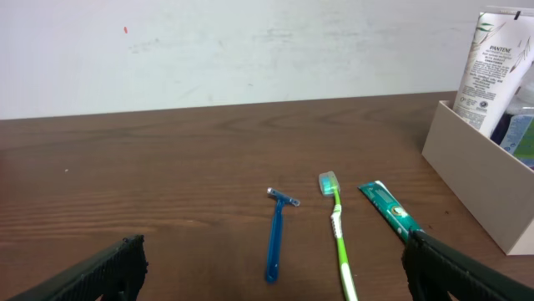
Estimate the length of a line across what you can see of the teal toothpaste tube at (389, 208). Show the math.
Actual size ≈ 2.4 cm
Endpoints: (382, 215), (397, 202)
Size in the image = √((397 - 382)² + (215 - 202)²) = 20 px
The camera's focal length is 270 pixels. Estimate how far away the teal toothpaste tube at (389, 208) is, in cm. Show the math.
Distance = focal length · actual size / size in the image = 270 · 2.4 / 20 = 32.4 cm
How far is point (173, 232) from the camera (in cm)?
31.5
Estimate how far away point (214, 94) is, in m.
0.59
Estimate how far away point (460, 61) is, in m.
0.60
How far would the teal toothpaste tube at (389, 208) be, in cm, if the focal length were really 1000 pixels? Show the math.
Distance = focal length · actual size / size in the image = 1000 · 2.4 / 20 = 120.0 cm
